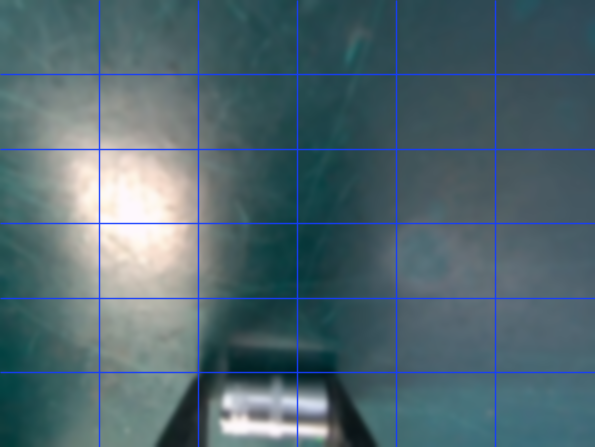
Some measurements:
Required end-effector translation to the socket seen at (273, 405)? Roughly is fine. 0 centimeters to the right, then 1 centimeter up, then 1 centimeter back
